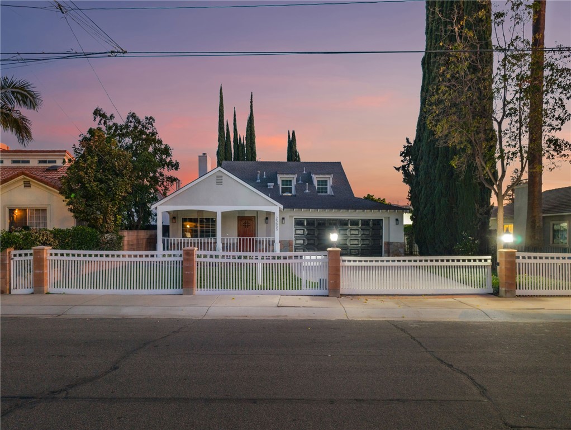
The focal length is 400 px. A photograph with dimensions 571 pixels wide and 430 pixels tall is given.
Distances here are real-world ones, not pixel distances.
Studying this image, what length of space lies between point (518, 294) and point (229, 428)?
9961 millimetres

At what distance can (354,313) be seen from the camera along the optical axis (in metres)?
9.30

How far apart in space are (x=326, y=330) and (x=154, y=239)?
670 inches

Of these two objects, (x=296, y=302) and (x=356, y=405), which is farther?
(x=296, y=302)

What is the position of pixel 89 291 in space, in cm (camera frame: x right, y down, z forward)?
(-550, 213, 1120)

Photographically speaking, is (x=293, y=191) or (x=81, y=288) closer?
(x=81, y=288)

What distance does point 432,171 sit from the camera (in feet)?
64.8

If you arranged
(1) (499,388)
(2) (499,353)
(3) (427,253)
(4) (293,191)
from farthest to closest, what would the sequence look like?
(4) (293,191) > (3) (427,253) > (2) (499,353) > (1) (499,388)

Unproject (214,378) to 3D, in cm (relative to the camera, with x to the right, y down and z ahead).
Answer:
(-94, 216, 530)

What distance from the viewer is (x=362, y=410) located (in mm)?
4406

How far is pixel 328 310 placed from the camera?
9.53 m

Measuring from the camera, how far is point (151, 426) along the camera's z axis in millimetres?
4004

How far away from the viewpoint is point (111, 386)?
5.01 meters

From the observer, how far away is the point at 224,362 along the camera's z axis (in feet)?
19.5

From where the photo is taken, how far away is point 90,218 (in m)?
15.9

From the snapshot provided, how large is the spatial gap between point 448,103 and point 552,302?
27.1 feet

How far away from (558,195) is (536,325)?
1918 cm

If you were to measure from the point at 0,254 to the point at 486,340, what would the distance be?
40.0 feet

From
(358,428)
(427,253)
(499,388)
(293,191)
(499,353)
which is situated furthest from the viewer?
(293,191)

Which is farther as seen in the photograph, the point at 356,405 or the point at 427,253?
the point at 427,253

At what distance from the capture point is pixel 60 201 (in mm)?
19094

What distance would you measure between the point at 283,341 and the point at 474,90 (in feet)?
42.5

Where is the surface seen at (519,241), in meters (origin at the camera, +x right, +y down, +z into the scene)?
(13.39, 1.53, 22.86)
